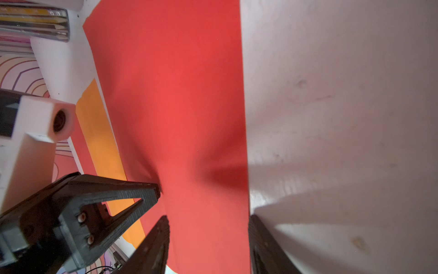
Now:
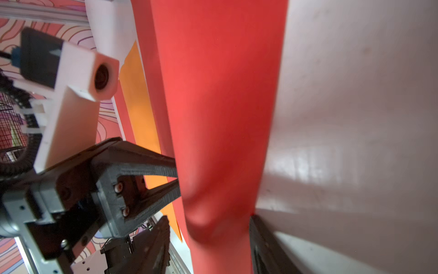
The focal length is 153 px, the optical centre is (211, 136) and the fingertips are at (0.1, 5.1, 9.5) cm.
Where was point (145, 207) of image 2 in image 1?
[109, 231]
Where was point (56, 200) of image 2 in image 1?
[19, 238]
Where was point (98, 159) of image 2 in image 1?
[59, 194]
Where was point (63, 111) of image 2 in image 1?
[20, 156]
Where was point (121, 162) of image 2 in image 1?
[83, 193]
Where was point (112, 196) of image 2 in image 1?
[75, 226]
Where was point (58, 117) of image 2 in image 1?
[15, 162]
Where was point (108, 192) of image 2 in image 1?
[71, 224]
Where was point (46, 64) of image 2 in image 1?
[2, 116]
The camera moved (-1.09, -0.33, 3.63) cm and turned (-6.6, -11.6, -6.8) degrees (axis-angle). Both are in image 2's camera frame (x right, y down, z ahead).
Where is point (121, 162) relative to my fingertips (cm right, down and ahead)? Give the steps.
Match in image 1: (83, 193)
Lens distortion: small
With the camera's turn undone = (83, 193) rotated by (6.6, 11.6, 6.8) degrees = (127, 156)
Disparity in x = 127 - 121 = 6 px, too small to triangulate
Depth ~ 12.2 cm
Right of the camera ~ -7.2 cm
Down from the camera ~ 1.9 cm
From the fingertips = (right, down, depth) - fingertips = (-7.2, 1.9, 12.2) - (0.1, 5.1, 9.5) = (-7.3, -3.2, 2.7) cm
Between the fingers? no
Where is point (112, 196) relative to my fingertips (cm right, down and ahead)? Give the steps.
Match in image 1: (75, 226)
Lens distortion: small, but non-square pixels can throw off triangulation
Depth ~ 12.4 cm
Right of the camera ~ -8.0 cm
Down from the camera ~ 4.5 cm
From the fingertips = (right, down, depth) - fingertips = (-8.0, 4.5, 12.4) - (0.1, 5.1, 9.5) = (-8.1, -0.6, 2.9) cm
Between the fingers? no
